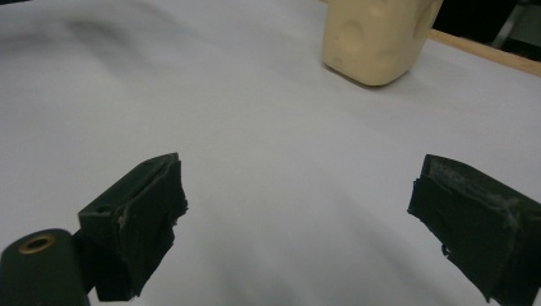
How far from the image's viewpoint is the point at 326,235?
0.553ft

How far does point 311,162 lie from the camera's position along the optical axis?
20.9cm

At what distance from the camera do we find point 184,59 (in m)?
0.312

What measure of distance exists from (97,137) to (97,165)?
0.106ft

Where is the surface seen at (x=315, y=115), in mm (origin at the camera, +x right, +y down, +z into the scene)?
(42, -34, 248)

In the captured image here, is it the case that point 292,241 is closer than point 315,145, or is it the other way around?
point 292,241

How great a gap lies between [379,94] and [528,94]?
6.11 inches

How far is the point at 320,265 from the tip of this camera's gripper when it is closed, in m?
0.073

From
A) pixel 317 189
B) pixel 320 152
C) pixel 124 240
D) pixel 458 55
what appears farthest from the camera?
pixel 458 55

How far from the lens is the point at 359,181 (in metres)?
0.198

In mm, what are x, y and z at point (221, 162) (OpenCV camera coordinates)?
(-36, 7, 206)

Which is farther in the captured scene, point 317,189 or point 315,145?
point 315,145

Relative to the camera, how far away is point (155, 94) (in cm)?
26.3

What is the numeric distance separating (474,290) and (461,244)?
0.353ft

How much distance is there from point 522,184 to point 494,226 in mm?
189

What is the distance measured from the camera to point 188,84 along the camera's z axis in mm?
276

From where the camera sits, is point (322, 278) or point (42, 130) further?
point (42, 130)

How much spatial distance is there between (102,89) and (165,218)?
244mm

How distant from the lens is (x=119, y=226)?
0.198ft

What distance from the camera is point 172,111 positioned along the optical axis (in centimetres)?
24.7

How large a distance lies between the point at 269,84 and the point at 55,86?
0.691 feet

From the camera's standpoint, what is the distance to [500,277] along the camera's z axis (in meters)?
0.063

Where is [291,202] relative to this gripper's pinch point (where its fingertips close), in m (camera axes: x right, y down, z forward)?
(0.006, 0.024, 0.072)

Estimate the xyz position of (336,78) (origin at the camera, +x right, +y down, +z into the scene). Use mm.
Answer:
(71, -80, 292)

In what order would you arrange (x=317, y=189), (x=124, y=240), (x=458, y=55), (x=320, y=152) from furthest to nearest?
1. (x=458, y=55)
2. (x=320, y=152)
3. (x=317, y=189)
4. (x=124, y=240)

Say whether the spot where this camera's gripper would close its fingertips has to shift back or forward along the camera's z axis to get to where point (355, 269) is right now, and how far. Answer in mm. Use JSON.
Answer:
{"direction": "forward", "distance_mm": 42}

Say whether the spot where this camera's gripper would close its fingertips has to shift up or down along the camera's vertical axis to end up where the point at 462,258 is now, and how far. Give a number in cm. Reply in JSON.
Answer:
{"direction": "down", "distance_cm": 2.0}
